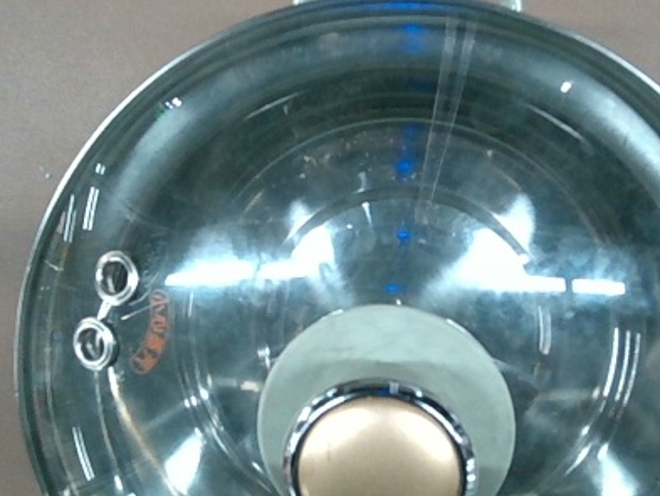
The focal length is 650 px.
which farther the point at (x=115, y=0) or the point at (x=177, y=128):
point at (x=115, y=0)
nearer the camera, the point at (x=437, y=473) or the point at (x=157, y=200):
point at (x=437, y=473)
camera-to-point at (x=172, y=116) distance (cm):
20.2
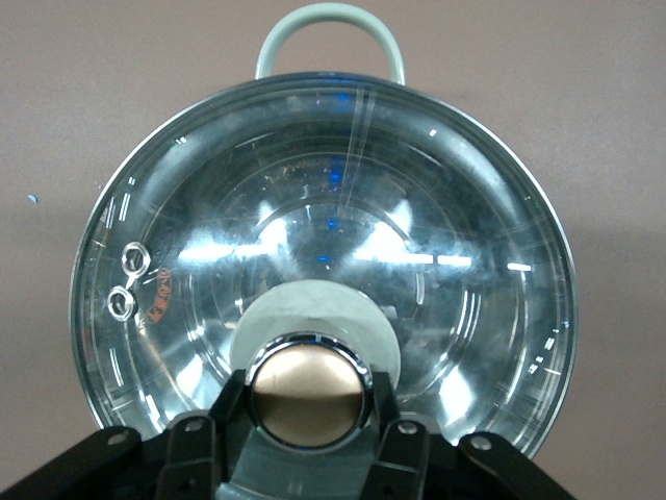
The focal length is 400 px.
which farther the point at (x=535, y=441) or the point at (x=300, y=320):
point at (x=535, y=441)
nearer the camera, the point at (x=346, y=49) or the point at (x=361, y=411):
point at (x=361, y=411)
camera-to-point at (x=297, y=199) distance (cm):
20.9
